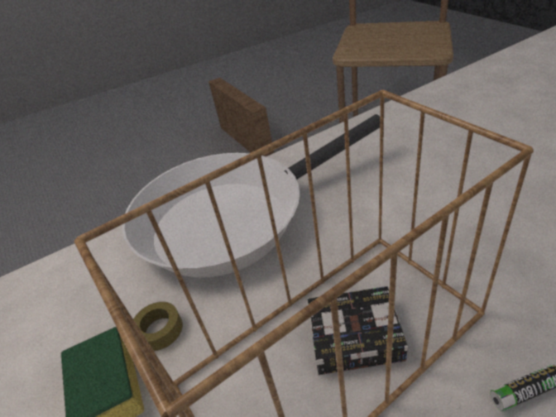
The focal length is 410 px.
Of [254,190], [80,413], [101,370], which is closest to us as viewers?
[80,413]

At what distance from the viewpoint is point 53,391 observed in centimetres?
44.1

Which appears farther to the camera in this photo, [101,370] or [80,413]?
[101,370]

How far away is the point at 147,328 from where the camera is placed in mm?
482

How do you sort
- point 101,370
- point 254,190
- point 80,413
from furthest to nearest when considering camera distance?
point 254,190, point 101,370, point 80,413

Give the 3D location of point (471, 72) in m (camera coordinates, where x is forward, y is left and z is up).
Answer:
(0.863, -0.419, 0.295)

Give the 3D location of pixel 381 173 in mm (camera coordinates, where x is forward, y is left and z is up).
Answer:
(454, -116, 39)

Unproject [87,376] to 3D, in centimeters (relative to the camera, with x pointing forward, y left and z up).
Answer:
(40.4, 17.9, -15.9)

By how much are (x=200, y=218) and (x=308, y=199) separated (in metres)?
0.160

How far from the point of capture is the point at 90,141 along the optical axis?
230.1cm

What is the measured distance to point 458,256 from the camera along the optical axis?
0.488 meters

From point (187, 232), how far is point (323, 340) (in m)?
0.275

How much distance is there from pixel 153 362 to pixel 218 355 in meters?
0.133

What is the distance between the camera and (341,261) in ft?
1.679

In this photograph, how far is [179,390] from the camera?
16.21 inches

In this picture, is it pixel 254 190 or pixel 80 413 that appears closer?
pixel 80 413

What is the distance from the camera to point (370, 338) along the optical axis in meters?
0.394

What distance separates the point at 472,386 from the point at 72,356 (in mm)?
387

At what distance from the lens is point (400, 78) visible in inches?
93.83

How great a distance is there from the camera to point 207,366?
43.2cm

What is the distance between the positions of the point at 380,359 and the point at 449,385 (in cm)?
6.7

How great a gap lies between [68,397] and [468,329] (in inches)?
15.35
